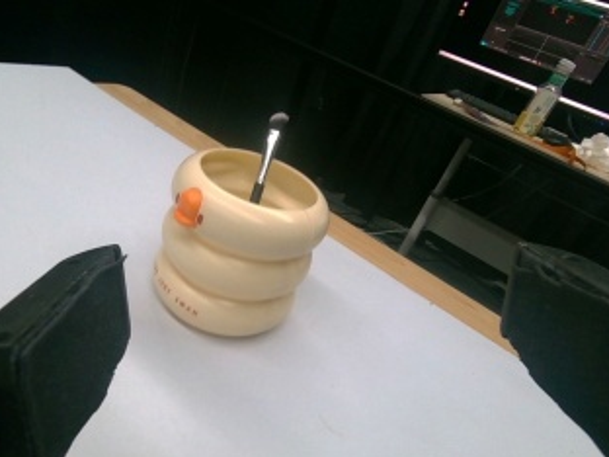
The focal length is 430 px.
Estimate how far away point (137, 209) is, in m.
0.379
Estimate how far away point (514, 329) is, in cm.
8.7
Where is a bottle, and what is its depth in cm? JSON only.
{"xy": [533, 116], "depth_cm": 117.6}
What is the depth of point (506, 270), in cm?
167.3
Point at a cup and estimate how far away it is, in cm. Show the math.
Pixel: (235, 256)
Edge pixels: (164, 221), (309, 266)
Apparent size = sqrt((309 - 164)^2 + (266 - 221)^2) = 152 px
Actual size ≈ 9.7 cm
Depth = focal length * actual size / apparent size = 430 * 9.7 / 152 = 27.4 cm
